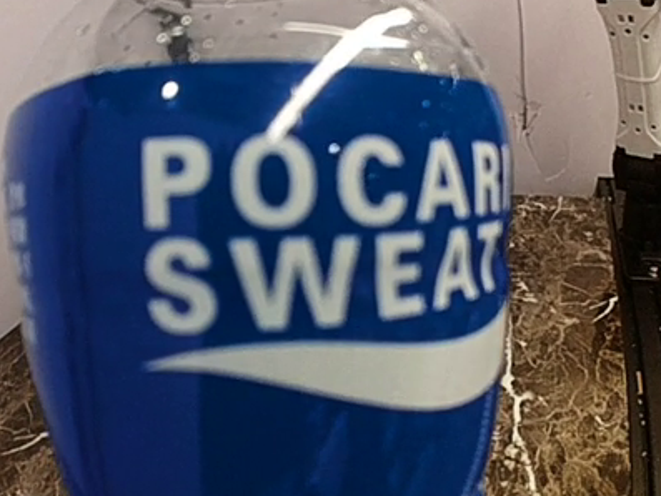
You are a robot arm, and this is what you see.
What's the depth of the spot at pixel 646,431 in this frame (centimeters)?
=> 41.0 cm
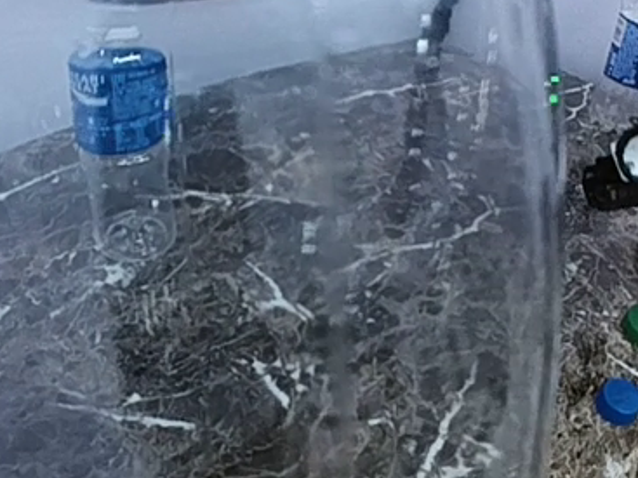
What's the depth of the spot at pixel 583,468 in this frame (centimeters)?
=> 30.9 cm
